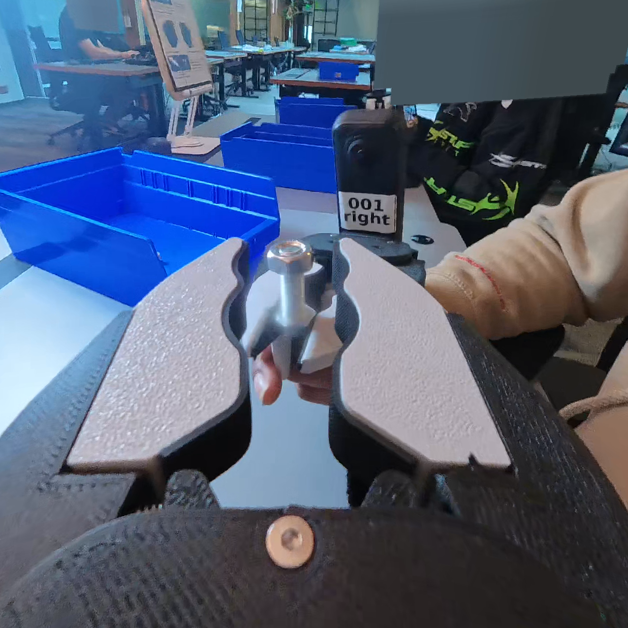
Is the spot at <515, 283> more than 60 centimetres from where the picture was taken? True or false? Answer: False.
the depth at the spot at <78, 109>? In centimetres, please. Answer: From the viewpoint of this photo, the spot at <78, 109> is 311.5 centimetres away.
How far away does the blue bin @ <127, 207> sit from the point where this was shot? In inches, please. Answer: The camera is separated from the blue bin @ <127, 207> by 24.0 inches.
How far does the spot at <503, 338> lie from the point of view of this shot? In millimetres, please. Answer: Along the camera's viewing axis, the spot at <503, 338> is 394 millimetres out.
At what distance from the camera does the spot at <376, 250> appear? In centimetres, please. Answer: Along the camera's viewing axis, the spot at <376, 250> is 24.7 centimetres out.
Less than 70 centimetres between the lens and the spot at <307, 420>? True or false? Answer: True.
